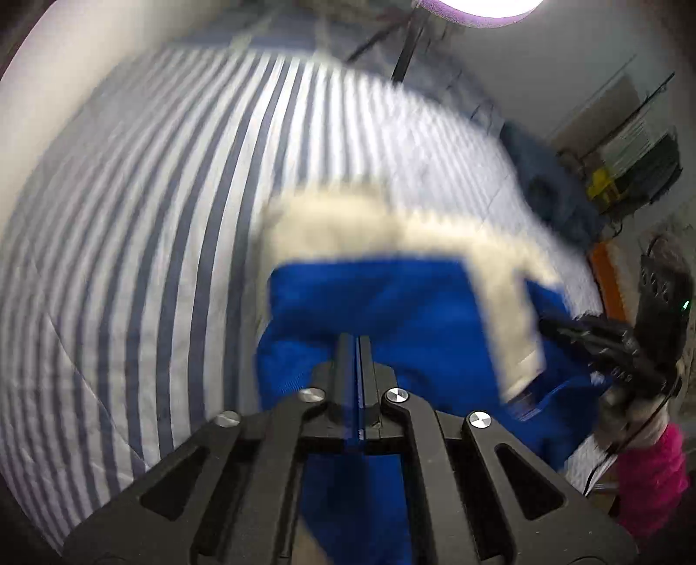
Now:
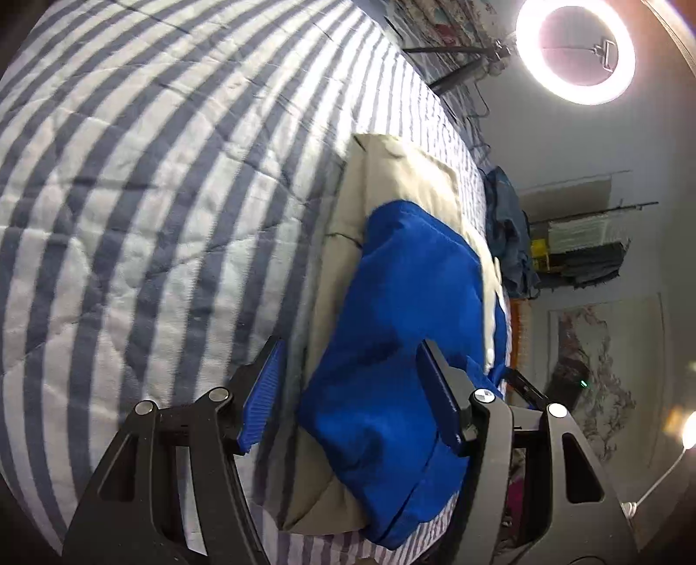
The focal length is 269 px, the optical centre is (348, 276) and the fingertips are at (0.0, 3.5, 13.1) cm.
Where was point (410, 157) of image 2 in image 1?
[293, 209]
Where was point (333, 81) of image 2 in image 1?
[240, 161]
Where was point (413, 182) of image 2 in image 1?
[296, 235]
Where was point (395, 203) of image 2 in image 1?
[275, 272]
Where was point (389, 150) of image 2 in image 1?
[270, 215]
